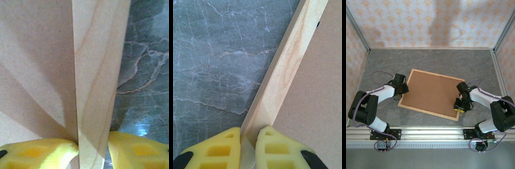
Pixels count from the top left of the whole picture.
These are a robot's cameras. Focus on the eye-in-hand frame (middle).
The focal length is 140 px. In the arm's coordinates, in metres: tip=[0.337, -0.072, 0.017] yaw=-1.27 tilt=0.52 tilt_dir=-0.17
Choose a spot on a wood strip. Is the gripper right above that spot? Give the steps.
Wood strip: pixel (290, 64)
Where the gripper would land: (250, 135)
Gap right in the image ≈ 0.027 m
Gap up in the image ≈ 0.046 m
Image right, in the arm's axes = (cos(yaw), sin(yaw)) = (cos(-1.27), sin(-1.27)) = (0.296, -0.955)
Image up, in the arm's axes = (-sin(yaw), cos(yaw)) = (0.955, 0.296)
Move = gap right * image right + gap up * image up = 0.027 * (0.296, -0.955) + 0.046 * (0.955, 0.296) = (0.052, -0.012) m
Goal = tip + move = (0.337, -0.072) + (0.052, -0.012) = (0.389, -0.084) m
Distance to move = sqrt(0.052^2 + (-0.012)^2) = 0.053 m
Lined up (within 0.02 m)? 0.053 >= 0.02, so no
